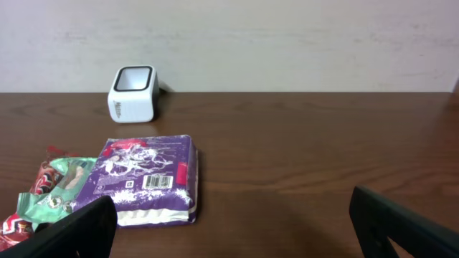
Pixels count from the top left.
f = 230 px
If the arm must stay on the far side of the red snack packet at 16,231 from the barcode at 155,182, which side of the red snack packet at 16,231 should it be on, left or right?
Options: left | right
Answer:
left
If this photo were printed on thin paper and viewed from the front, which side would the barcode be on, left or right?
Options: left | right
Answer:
left
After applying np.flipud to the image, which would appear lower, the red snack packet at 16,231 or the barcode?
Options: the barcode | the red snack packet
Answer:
the barcode
